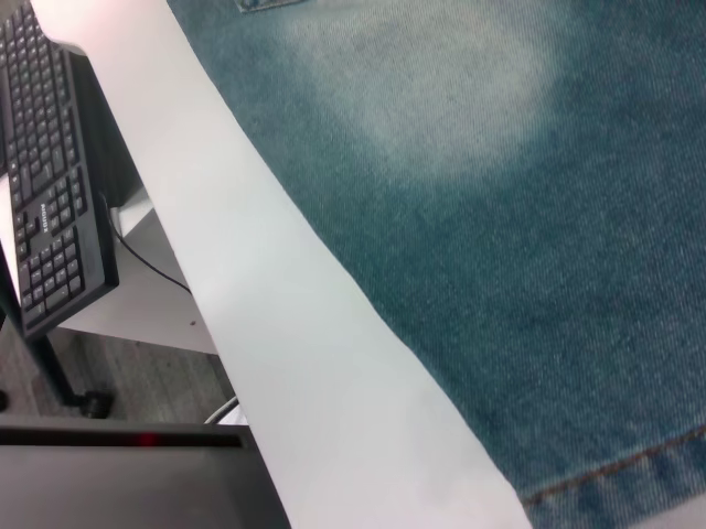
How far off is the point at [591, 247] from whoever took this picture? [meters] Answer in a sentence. From where the picture was taken, the point at [591, 247] is about 0.206 meters away.
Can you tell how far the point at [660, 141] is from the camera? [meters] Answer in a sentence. The point at [660, 141] is at a depth of 0.203 meters.
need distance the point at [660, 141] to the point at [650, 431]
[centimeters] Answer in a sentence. The vector from the point at [660, 141] to the point at [650, 431] has a length of 8.6 centimeters.
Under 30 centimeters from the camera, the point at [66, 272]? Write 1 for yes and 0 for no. 0
